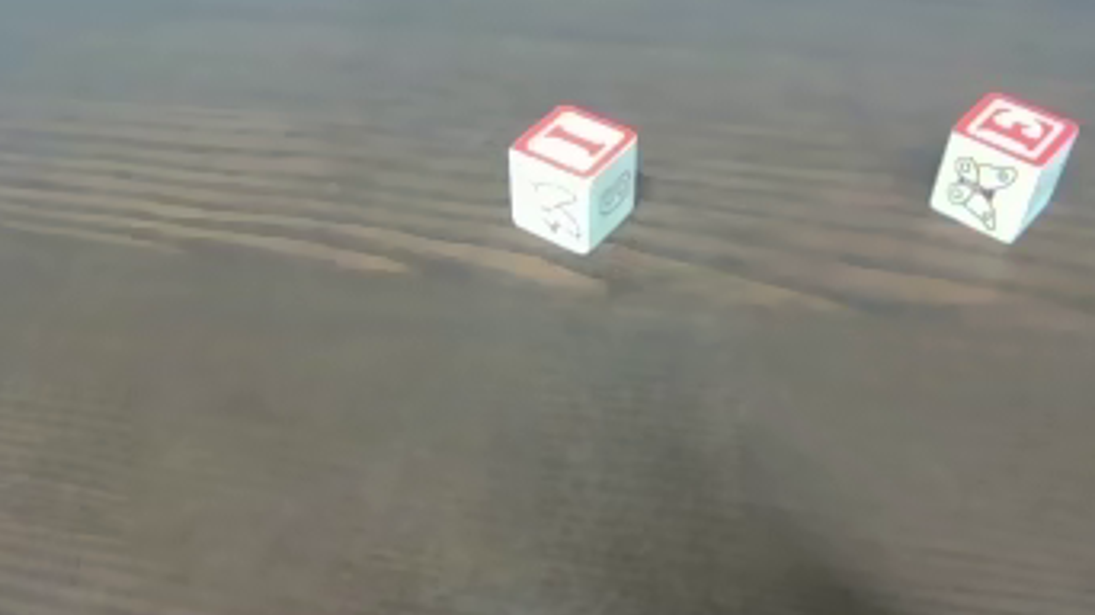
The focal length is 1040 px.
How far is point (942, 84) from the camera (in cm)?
39.1
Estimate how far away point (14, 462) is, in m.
0.278
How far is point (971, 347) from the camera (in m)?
0.299
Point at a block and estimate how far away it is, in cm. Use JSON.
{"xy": [574, 161], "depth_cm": 31.4}
